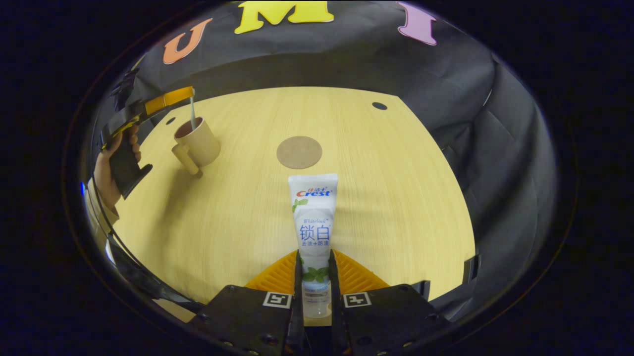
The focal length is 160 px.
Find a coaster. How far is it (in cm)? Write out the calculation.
Position in the image: (299, 152)
Endpoints: (276, 152), (322, 152)
Span in pixels = 322 - 276 = 46 px
Physical span ≈ 9.2 cm
Distance = focal length * physical span / span in pixels = 160 * 9.2 / 46 = 32.0 cm
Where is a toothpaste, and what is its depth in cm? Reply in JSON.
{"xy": [313, 217], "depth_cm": 12.3}
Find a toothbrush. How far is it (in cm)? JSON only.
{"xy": [192, 113], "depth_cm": 20.4}
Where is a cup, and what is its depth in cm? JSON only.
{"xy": [197, 143], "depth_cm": 23.5}
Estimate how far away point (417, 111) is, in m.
0.523
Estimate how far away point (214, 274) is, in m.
0.170
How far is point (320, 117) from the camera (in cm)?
37.8
